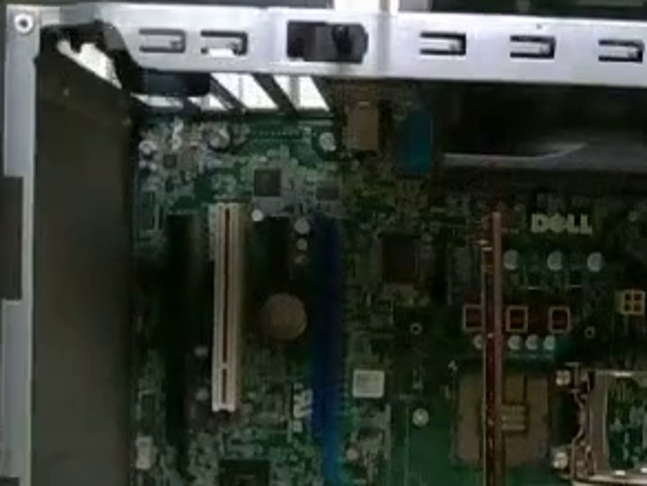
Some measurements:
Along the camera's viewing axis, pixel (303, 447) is 376 mm out.
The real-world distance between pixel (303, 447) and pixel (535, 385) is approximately 103 mm.
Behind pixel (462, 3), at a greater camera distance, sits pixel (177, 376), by 51 mm.
